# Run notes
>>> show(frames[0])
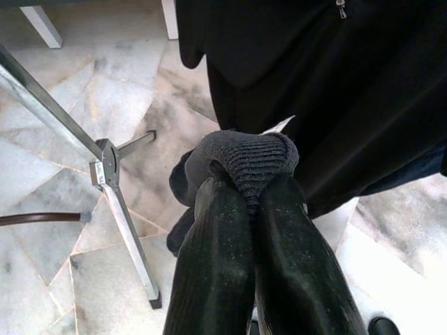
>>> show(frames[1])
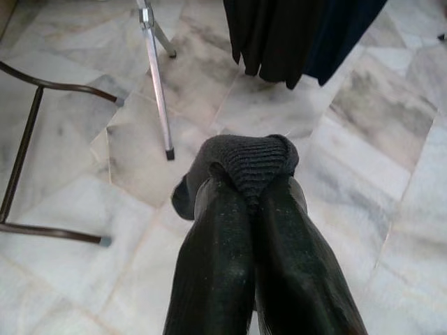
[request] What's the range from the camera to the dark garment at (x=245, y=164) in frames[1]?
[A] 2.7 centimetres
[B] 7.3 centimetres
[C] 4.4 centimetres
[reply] B
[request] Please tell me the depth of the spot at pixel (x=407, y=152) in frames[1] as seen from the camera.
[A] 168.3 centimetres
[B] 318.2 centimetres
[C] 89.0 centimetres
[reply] C
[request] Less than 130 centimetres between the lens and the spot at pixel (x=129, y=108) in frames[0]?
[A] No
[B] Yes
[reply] B
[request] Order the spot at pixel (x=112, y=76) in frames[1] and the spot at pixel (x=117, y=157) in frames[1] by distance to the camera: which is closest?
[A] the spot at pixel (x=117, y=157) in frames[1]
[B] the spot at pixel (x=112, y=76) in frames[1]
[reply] A
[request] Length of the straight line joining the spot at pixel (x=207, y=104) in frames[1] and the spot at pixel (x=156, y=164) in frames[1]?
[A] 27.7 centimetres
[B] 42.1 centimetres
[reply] A
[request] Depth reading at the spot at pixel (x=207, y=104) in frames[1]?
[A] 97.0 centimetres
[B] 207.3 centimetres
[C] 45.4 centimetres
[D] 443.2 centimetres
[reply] A
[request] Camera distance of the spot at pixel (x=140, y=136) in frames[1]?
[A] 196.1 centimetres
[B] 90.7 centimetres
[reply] B
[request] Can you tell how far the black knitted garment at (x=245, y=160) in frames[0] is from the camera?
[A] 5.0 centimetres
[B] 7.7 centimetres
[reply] B
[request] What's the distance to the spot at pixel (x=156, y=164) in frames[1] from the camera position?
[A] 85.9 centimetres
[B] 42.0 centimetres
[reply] A
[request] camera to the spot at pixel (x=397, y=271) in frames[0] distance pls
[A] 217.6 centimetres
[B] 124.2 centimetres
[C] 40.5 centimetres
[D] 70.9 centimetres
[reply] D
